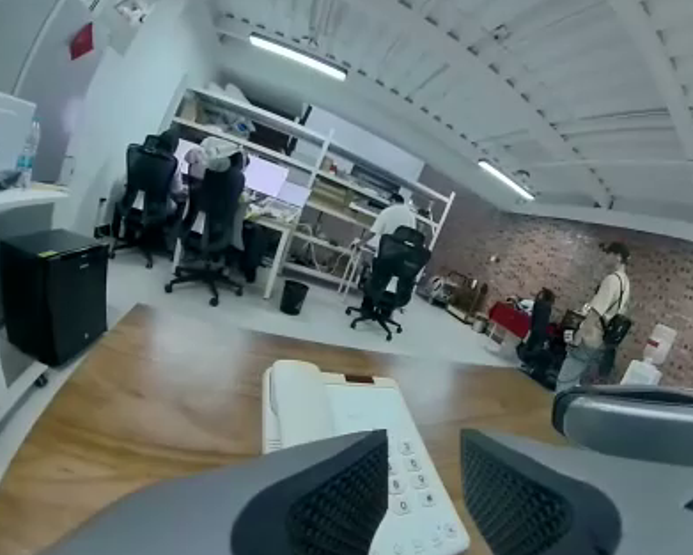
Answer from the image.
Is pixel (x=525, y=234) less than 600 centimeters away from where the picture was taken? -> yep
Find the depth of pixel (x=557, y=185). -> Pixel (x=557, y=185) sits about 322.1 centimeters away.
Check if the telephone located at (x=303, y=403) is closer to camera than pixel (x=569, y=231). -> yep
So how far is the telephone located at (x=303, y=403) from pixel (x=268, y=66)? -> Looks like 440.7 centimeters.
